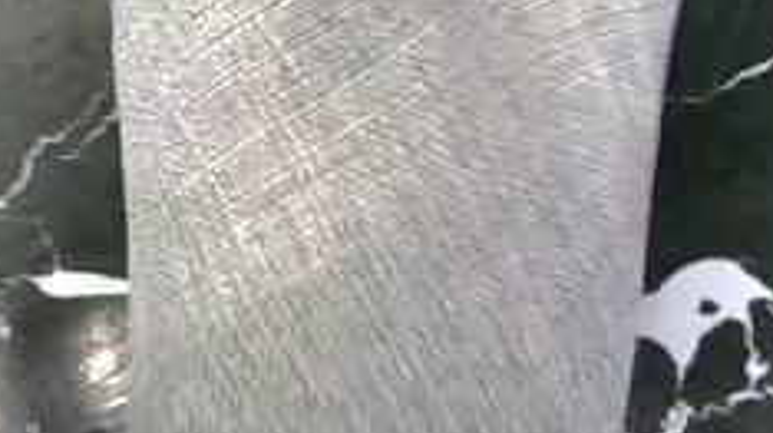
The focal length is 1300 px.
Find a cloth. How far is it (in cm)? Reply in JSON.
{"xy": [388, 117], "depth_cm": 14.0}
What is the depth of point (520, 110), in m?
0.144
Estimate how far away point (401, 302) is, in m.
0.142
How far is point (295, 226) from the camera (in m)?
0.141
